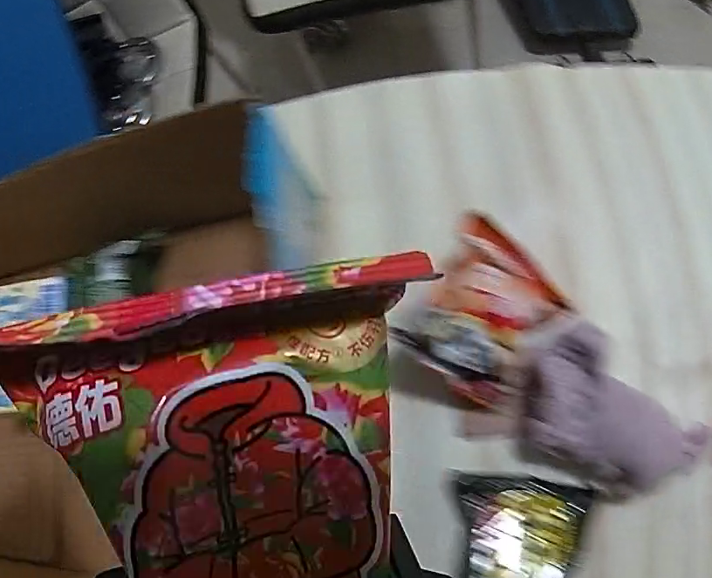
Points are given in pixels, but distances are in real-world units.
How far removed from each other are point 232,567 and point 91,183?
0.25m

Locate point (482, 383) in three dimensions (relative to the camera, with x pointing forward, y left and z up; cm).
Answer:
(25.6, -6.3, -4.4)

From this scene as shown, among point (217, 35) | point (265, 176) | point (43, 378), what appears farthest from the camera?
point (217, 35)

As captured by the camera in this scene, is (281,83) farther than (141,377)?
Yes

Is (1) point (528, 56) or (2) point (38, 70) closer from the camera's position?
(2) point (38, 70)

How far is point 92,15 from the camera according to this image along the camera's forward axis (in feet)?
2.40

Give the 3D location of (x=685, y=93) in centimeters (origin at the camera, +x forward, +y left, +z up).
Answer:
(29.7, -22.4, 14.1)

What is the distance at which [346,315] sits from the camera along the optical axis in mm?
87

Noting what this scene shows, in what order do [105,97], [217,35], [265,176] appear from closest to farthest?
[265,176] < [105,97] < [217,35]

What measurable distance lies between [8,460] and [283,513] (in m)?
0.34

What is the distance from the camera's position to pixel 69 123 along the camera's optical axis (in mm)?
673

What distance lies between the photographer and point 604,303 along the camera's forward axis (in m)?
0.27

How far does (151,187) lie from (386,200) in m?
0.14

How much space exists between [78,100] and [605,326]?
721 millimetres

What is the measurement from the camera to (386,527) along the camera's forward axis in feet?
0.28

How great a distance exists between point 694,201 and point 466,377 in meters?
0.19

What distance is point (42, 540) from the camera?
0.940ft

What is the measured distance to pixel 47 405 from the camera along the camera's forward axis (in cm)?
7.4

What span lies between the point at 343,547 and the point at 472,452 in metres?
0.20

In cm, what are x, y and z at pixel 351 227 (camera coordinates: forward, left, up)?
(31.3, 0.2, 3.6)

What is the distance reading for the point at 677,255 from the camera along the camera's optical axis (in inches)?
10.69

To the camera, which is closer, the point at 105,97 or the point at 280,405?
the point at 280,405

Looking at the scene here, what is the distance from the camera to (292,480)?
0.08 m
